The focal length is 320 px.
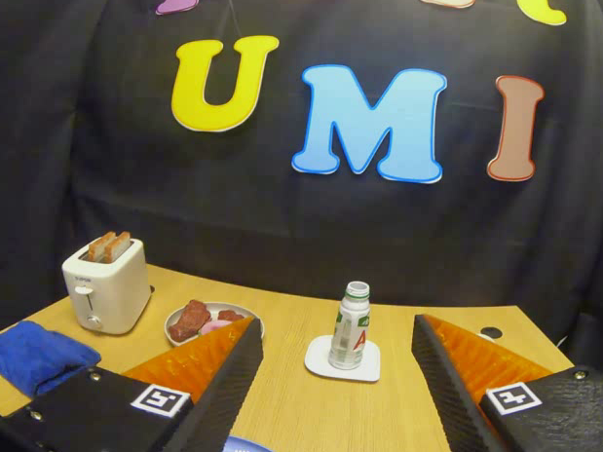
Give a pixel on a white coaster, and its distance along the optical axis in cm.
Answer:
(345, 372), 51.4 cm

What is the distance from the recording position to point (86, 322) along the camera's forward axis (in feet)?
1.778

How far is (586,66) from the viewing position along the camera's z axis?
0.463m

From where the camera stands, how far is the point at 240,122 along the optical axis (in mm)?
744

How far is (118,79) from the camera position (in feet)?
2.664

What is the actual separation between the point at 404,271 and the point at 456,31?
0.690 m

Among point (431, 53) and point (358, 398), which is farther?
point (431, 53)

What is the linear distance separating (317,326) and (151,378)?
24.75 inches

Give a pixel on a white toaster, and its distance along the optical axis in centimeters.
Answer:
[105,284], 53.0 centimeters

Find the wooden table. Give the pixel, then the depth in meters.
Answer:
(345, 428), 0.377 meters

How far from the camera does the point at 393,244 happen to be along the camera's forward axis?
29.17 inches

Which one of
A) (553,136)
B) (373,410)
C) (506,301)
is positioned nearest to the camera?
(373,410)

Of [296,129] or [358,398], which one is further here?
[296,129]

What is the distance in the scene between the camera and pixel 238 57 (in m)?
0.700

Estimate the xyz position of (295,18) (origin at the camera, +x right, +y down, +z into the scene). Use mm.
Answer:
(-34, -585, 634)

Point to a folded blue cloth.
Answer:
(39, 357)

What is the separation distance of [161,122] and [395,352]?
88.4cm

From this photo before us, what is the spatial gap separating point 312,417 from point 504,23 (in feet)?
3.337

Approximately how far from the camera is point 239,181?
31.23 inches

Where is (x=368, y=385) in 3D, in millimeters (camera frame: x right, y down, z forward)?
(104, 319, 481)

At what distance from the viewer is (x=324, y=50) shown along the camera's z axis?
64.3 centimetres
